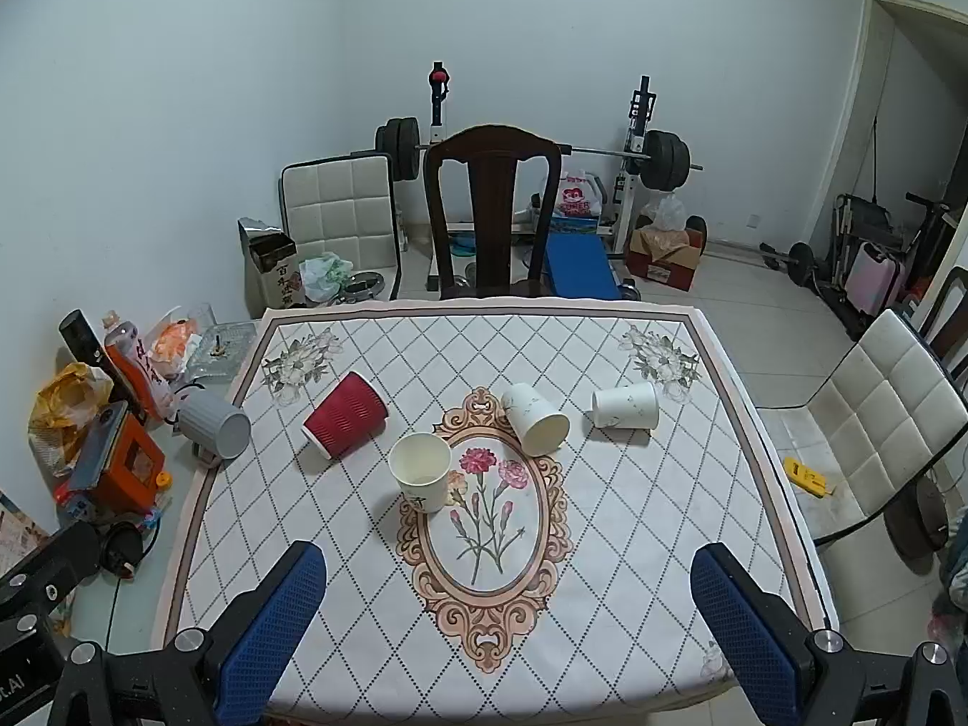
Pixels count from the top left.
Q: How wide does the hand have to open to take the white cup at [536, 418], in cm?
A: Approximately 6.3 centimetres
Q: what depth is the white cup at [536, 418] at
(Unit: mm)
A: Approximately 576 millimetres
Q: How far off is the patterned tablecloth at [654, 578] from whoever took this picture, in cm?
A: Approximately 50.6 centimetres
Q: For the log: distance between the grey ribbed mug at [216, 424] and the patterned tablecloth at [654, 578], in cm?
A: Approximately 63.7 centimetres
